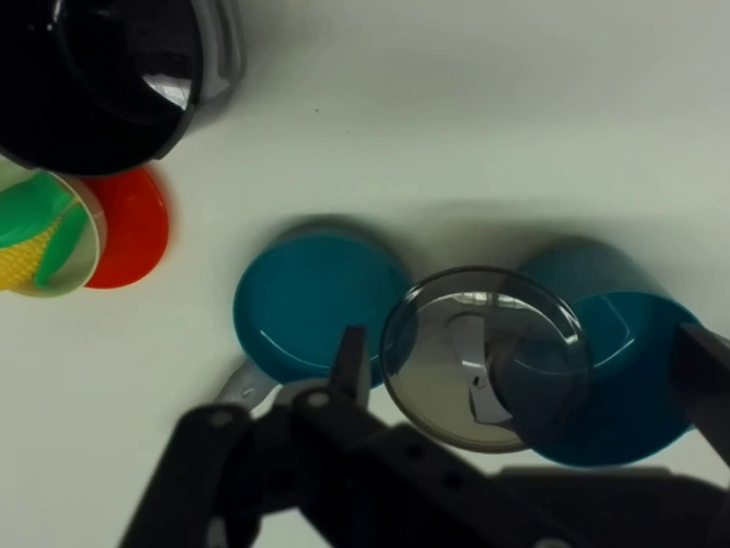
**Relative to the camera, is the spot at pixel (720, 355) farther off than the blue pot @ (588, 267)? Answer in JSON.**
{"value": false}

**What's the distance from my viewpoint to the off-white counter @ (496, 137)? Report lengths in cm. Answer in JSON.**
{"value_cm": 31.7}

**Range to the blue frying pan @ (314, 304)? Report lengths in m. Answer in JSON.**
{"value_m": 0.365}

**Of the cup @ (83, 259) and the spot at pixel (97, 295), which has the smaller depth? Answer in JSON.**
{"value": "cup @ (83, 259)"}

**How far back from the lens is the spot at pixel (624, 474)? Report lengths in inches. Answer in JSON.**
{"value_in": 3.7}

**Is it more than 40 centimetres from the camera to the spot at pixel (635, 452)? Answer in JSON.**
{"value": false}

